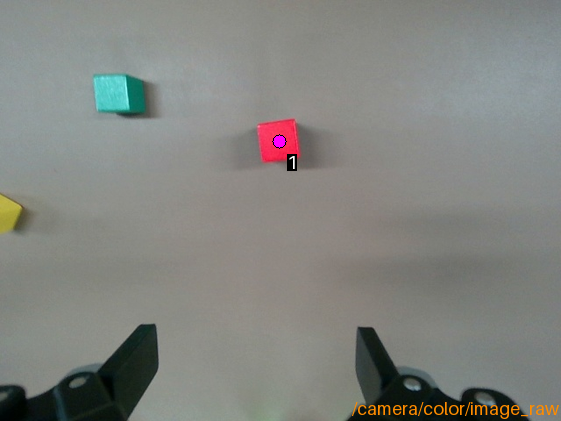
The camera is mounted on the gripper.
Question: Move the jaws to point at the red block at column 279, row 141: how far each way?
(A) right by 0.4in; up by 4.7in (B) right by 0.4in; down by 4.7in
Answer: A

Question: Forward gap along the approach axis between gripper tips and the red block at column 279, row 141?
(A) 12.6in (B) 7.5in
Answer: A

